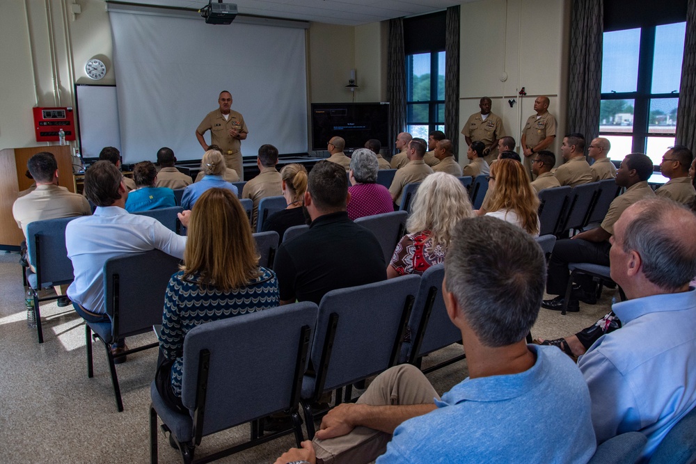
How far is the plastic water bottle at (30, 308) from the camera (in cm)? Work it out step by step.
Edges: (28, 289), (32, 328)
Physical size ≈ 28.5 cm
Size in the image = sqrt((32 - 28)^2 + (328 - 289)^2) = 39 px
Focal length ≈ 550 px
Depth = focal length * physical size / size in the image = 550 * 28.5 / 39 = 401.9 cm
